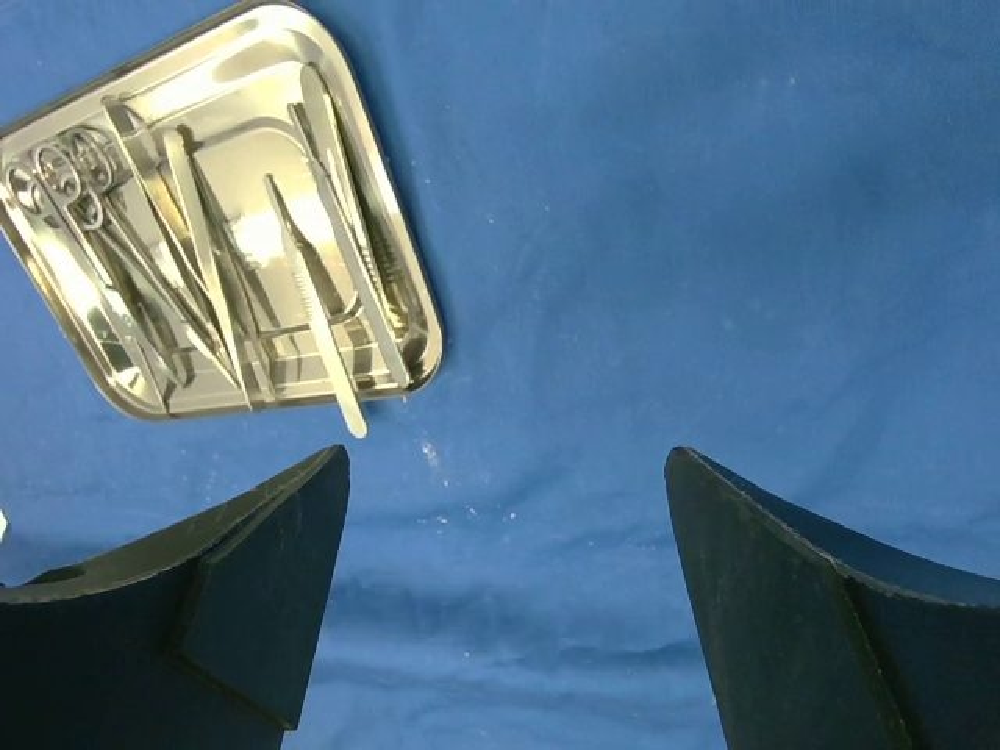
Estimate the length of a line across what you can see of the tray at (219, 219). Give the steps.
Real size ~ 16.6 cm
Edge pixels: (132, 63), (310, 403)
Size in pixels = sqrt((310 - 132)**2 + (403 - 63)**2) = 384 px
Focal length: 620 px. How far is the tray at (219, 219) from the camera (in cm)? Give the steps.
Depth = focal length * real size / size in pixels = 620 * 16.6 / 384 = 26.8 cm
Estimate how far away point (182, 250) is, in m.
0.293
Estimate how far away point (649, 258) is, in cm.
22.1
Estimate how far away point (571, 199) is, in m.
0.222
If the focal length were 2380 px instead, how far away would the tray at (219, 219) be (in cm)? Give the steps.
Depth = focal length * real size / size in pixels = 2380 * 16.6 / 384 = 102.9 cm
